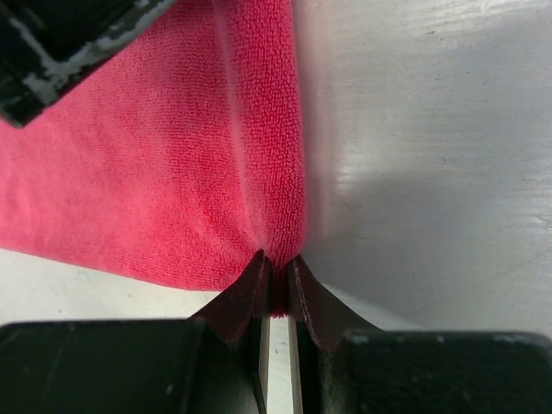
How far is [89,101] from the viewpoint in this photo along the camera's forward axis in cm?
16.2

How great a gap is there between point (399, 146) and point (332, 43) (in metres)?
0.04

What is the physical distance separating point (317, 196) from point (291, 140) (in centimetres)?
2.5

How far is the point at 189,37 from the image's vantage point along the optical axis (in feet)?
0.42

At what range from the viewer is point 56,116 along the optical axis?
0.582 ft

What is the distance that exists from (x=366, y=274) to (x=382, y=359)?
0.359 feet

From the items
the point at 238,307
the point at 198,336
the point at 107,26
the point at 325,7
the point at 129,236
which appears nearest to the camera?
the point at 198,336

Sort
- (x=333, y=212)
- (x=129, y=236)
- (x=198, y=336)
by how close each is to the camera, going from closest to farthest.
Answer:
1. (x=198, y=336)
2. (x=333, y=212)
3. (x=129, y=236)

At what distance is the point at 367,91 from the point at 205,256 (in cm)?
9.5

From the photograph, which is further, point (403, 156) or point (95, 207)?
point (95, 207)

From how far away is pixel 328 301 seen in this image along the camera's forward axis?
9.1 centimetres

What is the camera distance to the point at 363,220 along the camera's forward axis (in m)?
0.13

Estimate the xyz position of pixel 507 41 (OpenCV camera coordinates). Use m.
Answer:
(0.061, -0.044, 0.094)

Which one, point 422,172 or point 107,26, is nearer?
point 107,26

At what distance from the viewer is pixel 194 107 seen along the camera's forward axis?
5.41 inches

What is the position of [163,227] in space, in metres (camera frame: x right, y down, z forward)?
(-0.052, 0.009, 0.168)

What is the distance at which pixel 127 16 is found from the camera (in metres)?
0.07

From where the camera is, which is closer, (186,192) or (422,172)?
(422,172)

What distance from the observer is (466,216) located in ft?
0.37

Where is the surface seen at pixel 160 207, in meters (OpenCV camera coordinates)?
(-0.052, 0.000, 0.165)

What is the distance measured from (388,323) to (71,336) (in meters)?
0.13

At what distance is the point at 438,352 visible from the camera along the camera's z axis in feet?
0.10

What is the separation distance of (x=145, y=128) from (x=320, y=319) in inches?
4.48
